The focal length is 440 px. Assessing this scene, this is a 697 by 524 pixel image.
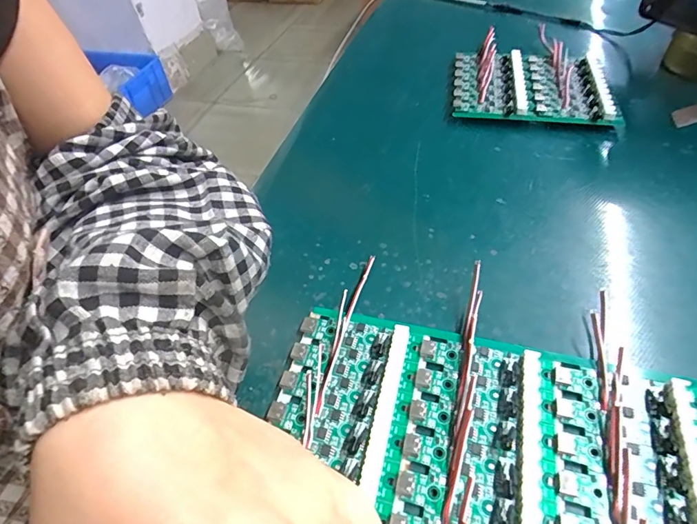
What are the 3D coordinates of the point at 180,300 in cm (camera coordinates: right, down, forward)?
(-6.2, 1.4, 16.2)

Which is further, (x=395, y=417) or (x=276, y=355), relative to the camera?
(x=276, y=355)

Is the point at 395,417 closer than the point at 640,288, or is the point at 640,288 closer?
the point at 395,417

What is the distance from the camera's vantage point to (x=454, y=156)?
0.324m

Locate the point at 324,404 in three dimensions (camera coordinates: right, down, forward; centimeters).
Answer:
(-1.2, 6.7, 20.7)

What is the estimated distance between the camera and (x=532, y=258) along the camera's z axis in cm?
25.8

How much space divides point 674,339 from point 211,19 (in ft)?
6.990

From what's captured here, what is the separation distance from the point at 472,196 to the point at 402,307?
10.1 cm

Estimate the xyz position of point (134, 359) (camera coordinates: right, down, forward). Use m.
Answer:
(-0.068, 0.031, 0.140)

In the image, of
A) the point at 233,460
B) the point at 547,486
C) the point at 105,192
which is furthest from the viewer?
the point at 105,192

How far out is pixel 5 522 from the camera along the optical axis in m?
0.208

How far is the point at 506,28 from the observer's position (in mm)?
448

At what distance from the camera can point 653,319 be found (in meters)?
0.226

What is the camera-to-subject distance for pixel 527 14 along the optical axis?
17.45 inches

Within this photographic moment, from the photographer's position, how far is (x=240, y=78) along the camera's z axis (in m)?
2.065

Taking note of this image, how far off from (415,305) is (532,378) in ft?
0.225

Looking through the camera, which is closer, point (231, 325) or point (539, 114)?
point (231, 325)

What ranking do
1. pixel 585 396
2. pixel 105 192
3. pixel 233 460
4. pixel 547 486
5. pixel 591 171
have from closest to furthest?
pixel 233 460 → pixel 547 486 → pixel 585 396 → pixel 105 192 → pixel 591 171

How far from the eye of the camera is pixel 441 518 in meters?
0.174

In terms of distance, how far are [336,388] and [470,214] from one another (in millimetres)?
143

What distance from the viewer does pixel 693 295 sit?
23.2 cm

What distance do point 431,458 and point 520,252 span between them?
13.3 centimetres

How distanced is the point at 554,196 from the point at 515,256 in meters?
0.061
